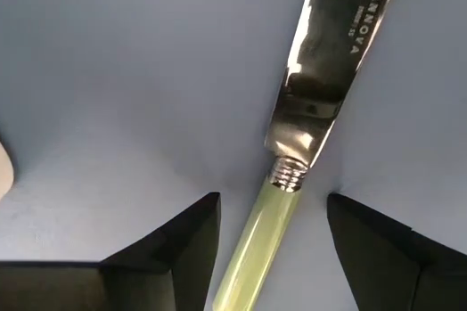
Q: Vertically, in the gripper's view, how far is the green-handled knife at pixel (343, 12) from the jaws' center line? [centimetres]
A: Up: 6.4cm
Q: I want to know the distance between the gripper fingertips and the pale green handle at pixel (274, 208). [centimetres]
A: 0.3cm
Q: How far left or right of the fingertips is the green-handled knife at pixel (343, 12)? [centimetres]
A: Right: 1.5cm
